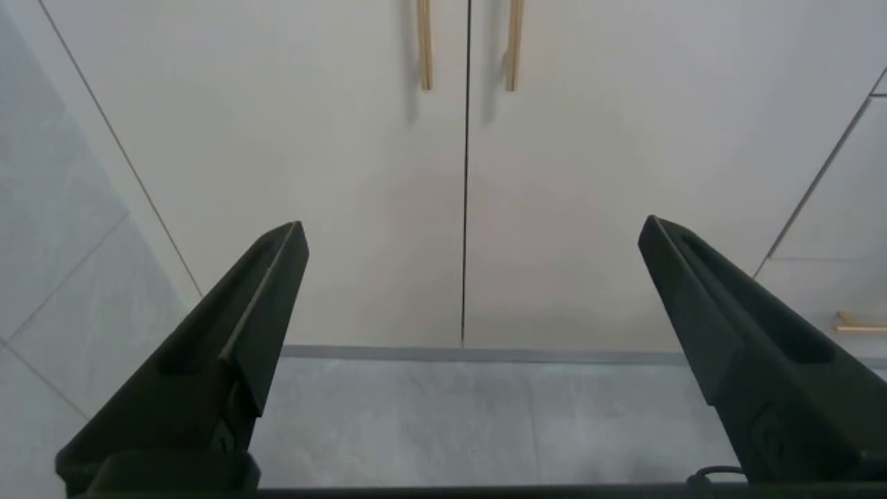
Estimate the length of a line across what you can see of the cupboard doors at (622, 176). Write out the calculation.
True size ≈ 40.0 cm
Endpoints: (469, 176), (812, 176)
Apparent size = 812 - 469 = 343 px
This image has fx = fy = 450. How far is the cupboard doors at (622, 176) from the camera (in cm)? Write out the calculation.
Depth = focal length · true size / apparent size = 450 · 40.0 / 343 = 52.5 cm
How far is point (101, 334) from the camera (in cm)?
53.1
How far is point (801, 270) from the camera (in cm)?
61.8
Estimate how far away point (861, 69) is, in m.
0.43
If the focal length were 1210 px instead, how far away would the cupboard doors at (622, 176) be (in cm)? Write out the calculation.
Depth = focal length · true size / apparent size = 1210 · 40.0 / 343 = 141.1 cm
